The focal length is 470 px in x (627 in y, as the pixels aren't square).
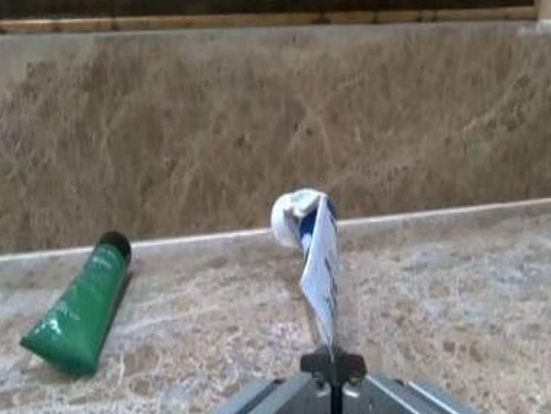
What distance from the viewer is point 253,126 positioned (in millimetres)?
378

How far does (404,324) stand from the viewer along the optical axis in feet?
0.911

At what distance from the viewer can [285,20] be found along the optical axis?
0.365m

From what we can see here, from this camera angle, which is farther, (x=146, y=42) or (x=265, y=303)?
(x=146, y=42)

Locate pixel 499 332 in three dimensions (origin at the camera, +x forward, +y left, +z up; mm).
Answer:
(267, -132, -55)

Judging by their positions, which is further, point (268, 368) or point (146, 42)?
point (146, 42)

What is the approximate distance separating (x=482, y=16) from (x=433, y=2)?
4.8 centimetres

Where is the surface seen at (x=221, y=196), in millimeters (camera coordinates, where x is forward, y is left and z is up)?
(386, 42, 6)

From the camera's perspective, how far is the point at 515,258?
0.340 meters

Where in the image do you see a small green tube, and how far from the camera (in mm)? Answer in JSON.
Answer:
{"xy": [83, 307], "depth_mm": 273}

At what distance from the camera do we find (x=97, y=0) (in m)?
0.341

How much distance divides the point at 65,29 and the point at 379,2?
0.770 feet

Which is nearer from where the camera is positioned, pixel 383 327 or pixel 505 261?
pixel 383 327

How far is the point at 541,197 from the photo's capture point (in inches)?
17.01

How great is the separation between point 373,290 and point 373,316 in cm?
2.8

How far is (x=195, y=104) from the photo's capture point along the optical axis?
368 millimetres

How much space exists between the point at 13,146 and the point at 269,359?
23.1 cm

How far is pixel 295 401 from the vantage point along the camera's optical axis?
16.5 centimetres
